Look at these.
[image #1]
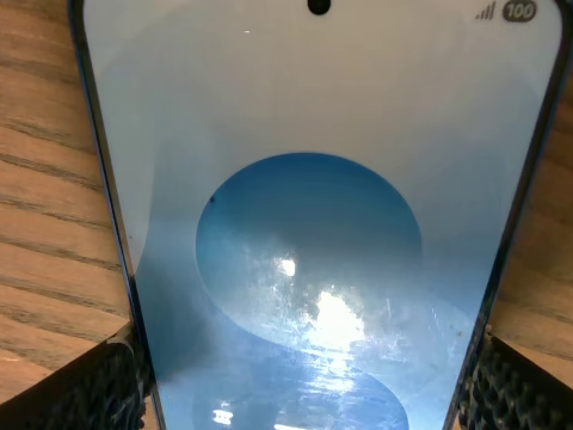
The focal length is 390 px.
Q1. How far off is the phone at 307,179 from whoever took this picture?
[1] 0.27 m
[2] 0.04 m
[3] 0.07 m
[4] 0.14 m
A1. 3

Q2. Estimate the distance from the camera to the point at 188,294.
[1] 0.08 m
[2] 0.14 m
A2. 1

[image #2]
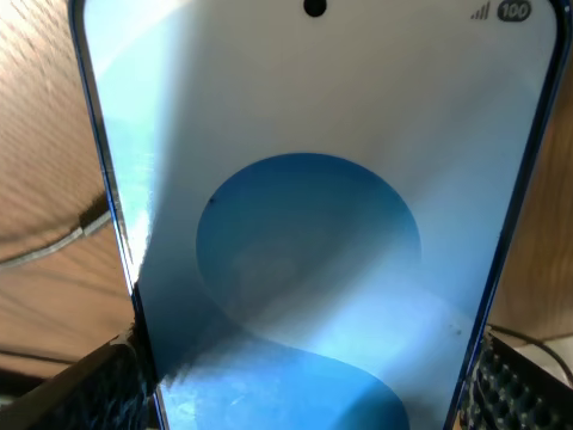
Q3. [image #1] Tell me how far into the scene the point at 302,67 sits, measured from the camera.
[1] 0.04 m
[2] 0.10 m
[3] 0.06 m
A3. 3

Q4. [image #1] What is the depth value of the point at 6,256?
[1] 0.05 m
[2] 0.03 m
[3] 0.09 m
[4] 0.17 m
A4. 3

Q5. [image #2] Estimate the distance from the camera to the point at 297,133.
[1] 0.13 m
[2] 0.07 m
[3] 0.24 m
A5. 2

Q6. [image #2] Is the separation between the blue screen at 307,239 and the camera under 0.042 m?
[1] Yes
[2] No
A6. 2

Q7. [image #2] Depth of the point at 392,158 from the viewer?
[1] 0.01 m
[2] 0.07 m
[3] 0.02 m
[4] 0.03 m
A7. 2

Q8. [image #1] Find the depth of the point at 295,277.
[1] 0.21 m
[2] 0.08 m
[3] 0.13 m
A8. 2

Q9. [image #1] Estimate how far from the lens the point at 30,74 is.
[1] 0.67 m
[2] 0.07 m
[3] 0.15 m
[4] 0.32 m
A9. 2

